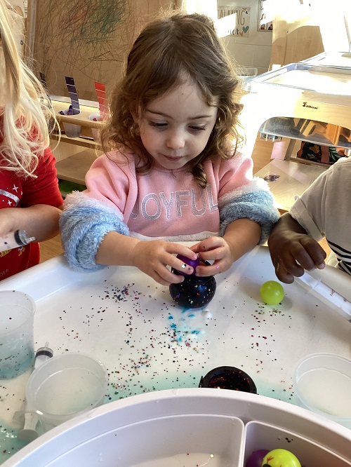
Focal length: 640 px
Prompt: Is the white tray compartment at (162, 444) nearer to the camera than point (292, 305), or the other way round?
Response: The white tray compartment at (162, 444)

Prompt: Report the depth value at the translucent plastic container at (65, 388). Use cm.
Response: Approximately 68.6 centimeters

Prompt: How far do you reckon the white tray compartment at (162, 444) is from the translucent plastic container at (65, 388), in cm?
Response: Approximately 12.0 centimeters

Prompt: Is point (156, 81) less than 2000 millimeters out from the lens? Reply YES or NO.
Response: YES

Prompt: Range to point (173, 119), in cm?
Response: Approximately 87.4 centimeters

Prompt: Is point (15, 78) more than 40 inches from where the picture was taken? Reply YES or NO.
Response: NO

